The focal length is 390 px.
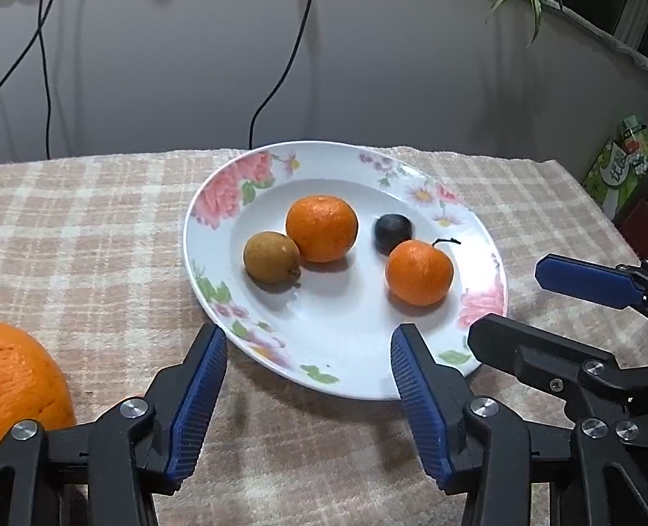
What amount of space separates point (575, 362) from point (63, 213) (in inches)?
10.98

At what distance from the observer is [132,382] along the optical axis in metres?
0.158

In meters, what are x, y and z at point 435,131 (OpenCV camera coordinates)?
(0.165, -0.189, 0.529)

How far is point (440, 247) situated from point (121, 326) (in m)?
0.189

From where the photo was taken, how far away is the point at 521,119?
1.805 feet

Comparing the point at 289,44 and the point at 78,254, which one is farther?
the point at 289,44

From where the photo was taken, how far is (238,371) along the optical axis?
17.6cm

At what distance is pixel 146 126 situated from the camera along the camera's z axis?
1.327 feet

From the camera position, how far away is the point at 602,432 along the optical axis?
2.60 inches

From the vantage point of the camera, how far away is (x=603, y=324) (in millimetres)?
247

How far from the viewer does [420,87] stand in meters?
0.465

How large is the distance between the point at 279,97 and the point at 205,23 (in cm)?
12.8

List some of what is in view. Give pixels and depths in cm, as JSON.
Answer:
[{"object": "plate", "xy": [215, 306], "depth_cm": 15.9}, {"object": "dark fruit", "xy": [393, 232], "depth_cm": 22.9}]

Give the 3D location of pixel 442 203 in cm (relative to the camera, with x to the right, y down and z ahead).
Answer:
(7.9, -3.9, 25.0)

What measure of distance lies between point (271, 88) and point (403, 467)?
1.328 feet

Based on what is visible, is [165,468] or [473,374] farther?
[473,374]

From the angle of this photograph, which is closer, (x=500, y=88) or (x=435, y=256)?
(x=435, y=256)

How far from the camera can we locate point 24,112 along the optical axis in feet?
1.085
